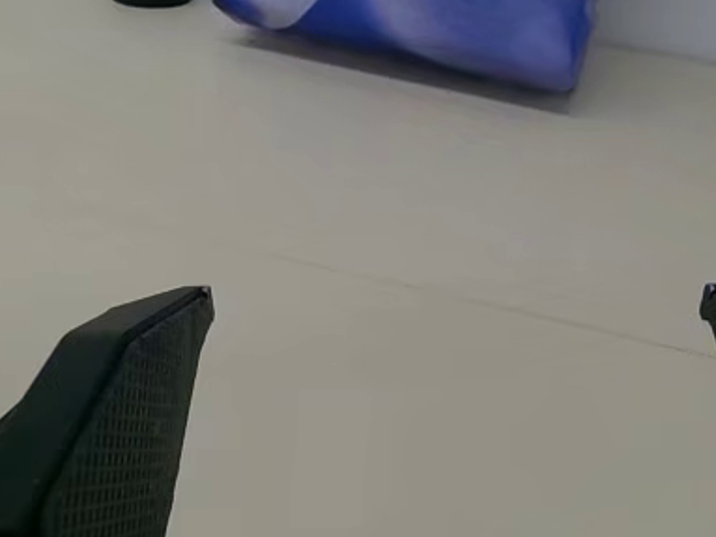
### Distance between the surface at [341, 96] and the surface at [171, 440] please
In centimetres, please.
36.6 cm

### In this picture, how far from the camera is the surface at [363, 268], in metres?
I'd estimate 0.282 m.

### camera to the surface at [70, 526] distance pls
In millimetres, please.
I'd estimate 64 mm.

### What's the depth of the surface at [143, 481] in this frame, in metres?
0.079 m or so.

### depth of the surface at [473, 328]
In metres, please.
0.256 m, roughly.

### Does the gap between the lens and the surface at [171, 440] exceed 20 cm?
Nope.

